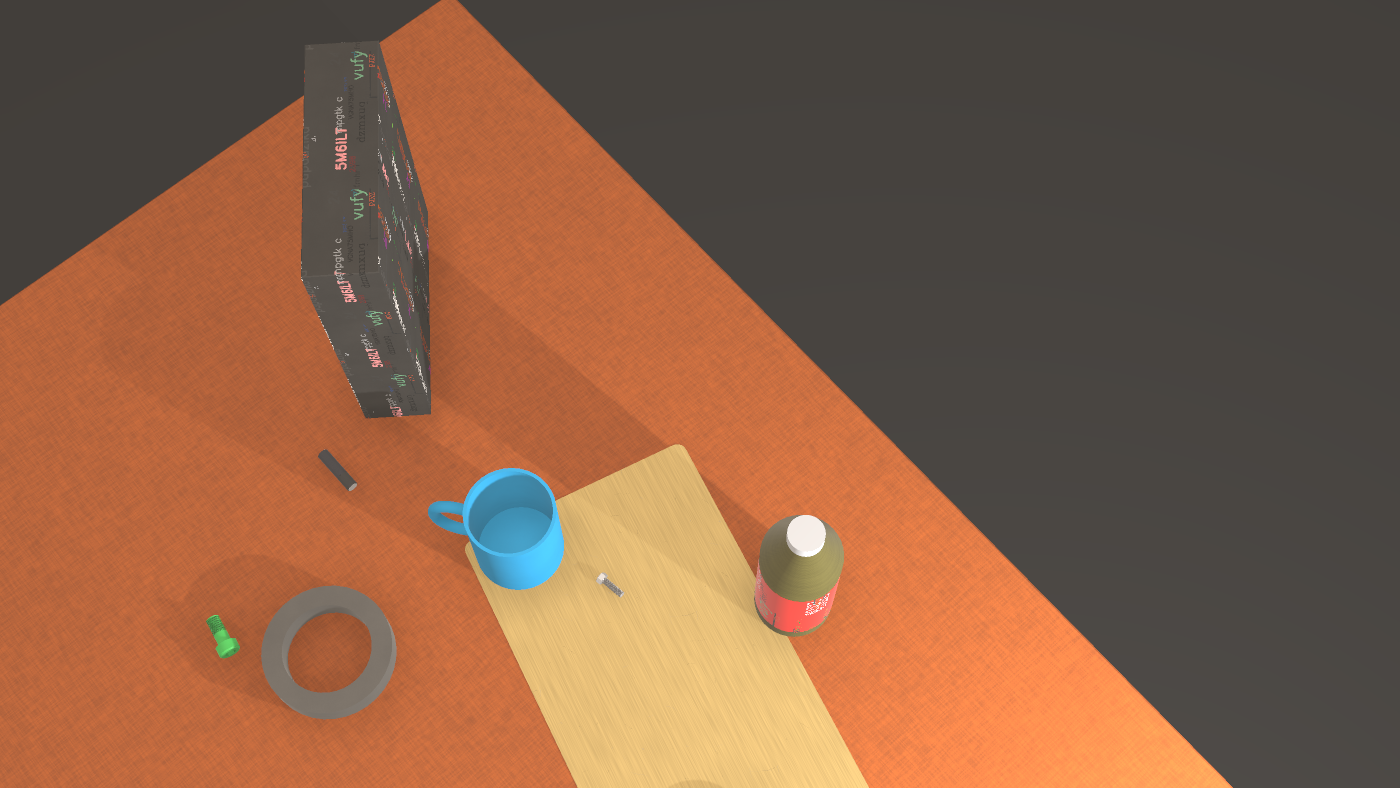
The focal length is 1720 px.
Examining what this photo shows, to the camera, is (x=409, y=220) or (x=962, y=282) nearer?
(x=409, y=220)

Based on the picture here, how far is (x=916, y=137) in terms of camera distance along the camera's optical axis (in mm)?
2665

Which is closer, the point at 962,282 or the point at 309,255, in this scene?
the point at 309,255

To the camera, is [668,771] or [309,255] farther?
[668,771]

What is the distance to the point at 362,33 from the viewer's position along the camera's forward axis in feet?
8.961

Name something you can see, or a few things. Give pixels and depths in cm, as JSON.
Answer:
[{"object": "bottle", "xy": [797, 575], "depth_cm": 136.0}]

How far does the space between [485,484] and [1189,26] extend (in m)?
1.745

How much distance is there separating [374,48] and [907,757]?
73.2 centimetres

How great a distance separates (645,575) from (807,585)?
19.7cm

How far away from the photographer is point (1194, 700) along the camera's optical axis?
91.64 inches

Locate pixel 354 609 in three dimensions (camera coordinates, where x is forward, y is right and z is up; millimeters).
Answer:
(1473, -296, -184)

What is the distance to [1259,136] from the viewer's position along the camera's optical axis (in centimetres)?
267.0

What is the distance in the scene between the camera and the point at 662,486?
1543 mm

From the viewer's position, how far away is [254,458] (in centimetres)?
155.1

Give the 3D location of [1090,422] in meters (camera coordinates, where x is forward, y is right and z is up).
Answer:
(2.483, 0.563, -0.041)

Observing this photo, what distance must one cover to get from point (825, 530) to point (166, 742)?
0.586m

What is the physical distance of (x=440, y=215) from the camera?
164.8cm

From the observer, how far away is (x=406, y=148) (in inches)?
59.72
